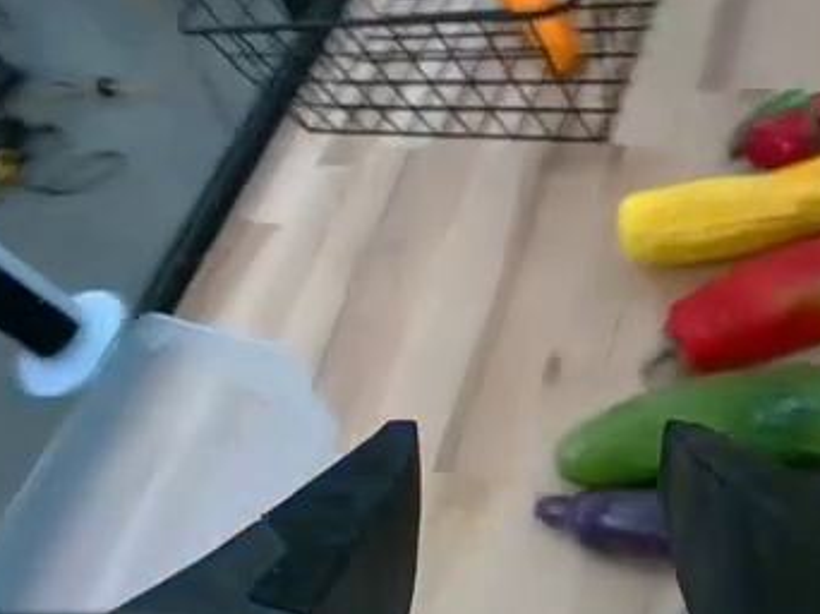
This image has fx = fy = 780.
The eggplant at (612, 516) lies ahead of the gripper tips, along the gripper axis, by 7 in.
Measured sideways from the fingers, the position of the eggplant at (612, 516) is 2 in to the right.
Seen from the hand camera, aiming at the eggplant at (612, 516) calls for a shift down.
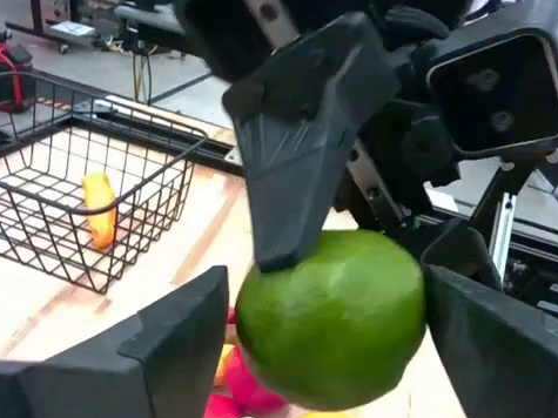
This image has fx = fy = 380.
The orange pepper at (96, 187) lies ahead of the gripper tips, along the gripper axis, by 14 in.
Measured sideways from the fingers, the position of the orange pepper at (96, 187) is 10 in to the left.
